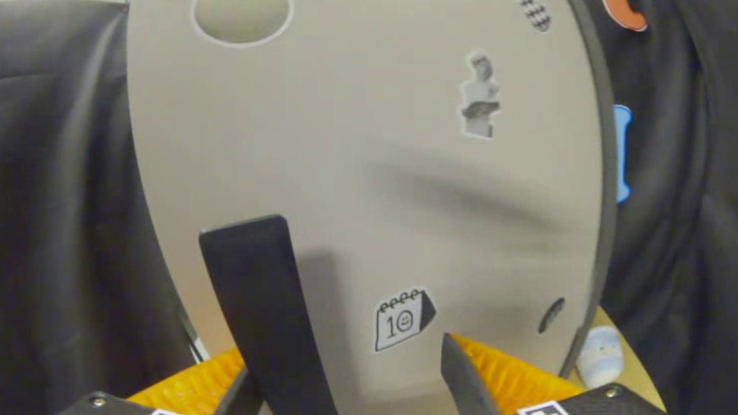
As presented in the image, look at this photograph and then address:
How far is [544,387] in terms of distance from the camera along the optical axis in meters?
0.09

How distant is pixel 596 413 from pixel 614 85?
967 mm

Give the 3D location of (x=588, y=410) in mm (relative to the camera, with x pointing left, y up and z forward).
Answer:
(-65, -67, 61)

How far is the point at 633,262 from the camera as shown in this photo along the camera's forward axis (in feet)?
2.58

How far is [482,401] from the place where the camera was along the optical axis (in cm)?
8.8

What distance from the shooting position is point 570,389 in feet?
0.27

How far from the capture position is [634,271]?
2.601 ft

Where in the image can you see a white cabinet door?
(360, 143)

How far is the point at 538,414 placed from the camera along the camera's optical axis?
66mm

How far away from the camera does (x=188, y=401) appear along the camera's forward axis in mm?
80

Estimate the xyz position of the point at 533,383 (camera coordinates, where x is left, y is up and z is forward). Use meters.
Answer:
(-0.061, -0.072, 0.092)

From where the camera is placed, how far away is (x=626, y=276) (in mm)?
807
